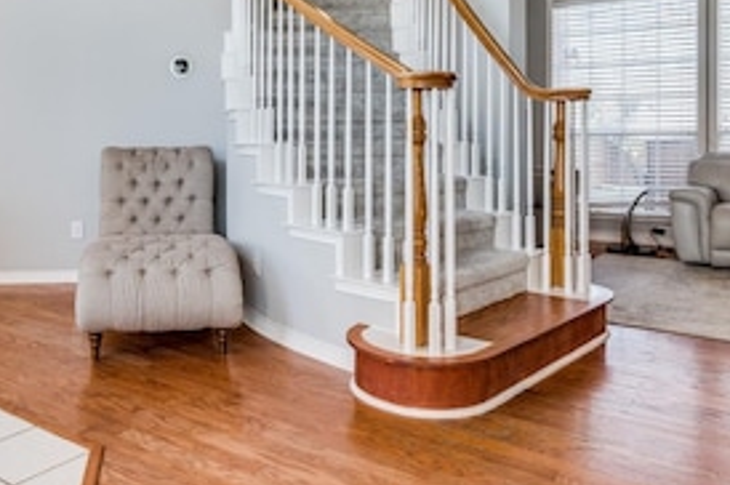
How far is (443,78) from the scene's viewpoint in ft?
8.26

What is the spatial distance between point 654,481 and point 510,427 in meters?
0.46

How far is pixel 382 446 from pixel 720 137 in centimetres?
516

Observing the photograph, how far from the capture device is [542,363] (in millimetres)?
3151

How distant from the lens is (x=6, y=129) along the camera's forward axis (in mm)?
4150

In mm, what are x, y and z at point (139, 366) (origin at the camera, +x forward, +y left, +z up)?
(2987, 1020, -544)

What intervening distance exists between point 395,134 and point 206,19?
1502mm

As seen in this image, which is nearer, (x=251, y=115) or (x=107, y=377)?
(x=107, y=377)

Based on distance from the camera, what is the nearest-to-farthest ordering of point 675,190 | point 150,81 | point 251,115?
1. point 251,115
2. point 150,81
3. point 675,190

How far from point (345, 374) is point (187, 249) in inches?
37.5

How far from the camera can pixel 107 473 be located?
2.07 m

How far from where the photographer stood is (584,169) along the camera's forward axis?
11.8 feet

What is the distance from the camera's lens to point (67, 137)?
4286mm

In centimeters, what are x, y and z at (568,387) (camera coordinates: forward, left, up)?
(309, -77, -55)

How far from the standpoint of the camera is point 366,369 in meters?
2.74

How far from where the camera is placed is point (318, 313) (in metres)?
3.20

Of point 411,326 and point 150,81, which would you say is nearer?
point 411,326

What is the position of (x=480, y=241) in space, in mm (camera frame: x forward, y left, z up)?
(3839, -568, 37)

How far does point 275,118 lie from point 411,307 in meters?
1.23

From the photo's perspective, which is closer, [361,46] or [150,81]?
[361,46]

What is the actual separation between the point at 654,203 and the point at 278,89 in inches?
175

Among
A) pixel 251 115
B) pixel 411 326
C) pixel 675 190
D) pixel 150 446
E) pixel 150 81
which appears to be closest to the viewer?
pixel 150 446

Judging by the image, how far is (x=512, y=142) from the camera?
3893 millimetres
